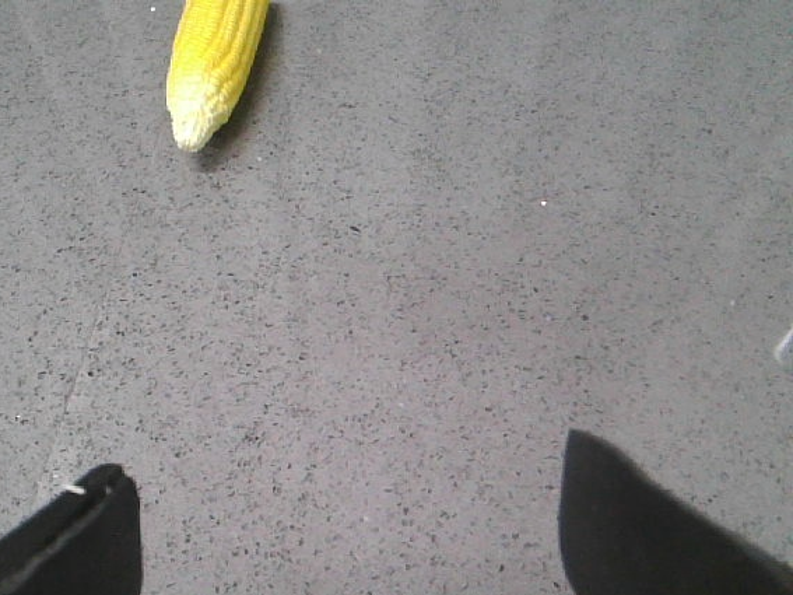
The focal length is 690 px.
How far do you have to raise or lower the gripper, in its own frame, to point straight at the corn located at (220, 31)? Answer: up: 8.7 centimetres
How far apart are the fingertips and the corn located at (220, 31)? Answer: 37.0 centimetres
